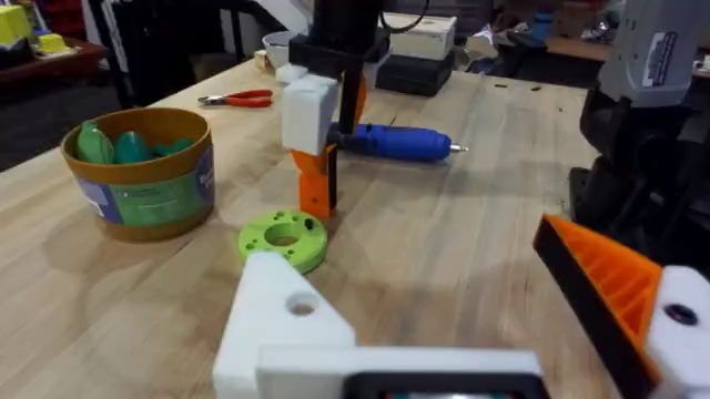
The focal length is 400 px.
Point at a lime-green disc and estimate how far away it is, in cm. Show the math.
Position in the image: (286, 232)
Endpoints: (243, 227), (326, 248)
Apparent span = √((326 - 243)² + (248 - 227)²) = 86 px
Real span ≈ 9.1 cm
Distance from the camera = focal length × real span / apparent span = 400 × 9.1 / 86 = 42.3 cm
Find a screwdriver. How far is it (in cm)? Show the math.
Position in the image: (417, 144)
Endpoints: (397, 158), (399, 126)
Apparent span = √((399 - 397)² + (158 - 126)²) = 32 px
Real span ≈ 4.5 cm
Distance from the camera = focal length × real span / apparent span = 400 × 4.5 / 32 = 56.2 cm
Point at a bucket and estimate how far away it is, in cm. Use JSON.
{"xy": [149, 197], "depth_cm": 38.8}
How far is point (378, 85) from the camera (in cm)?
82.1
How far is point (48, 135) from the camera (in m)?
2.560
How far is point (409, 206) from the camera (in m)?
0.490
